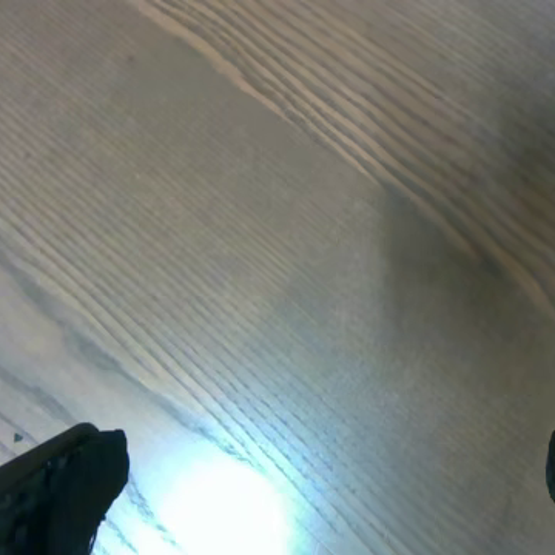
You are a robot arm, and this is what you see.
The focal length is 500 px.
How long is a straight line from the fingertips to the pale glare?
9.2 inches
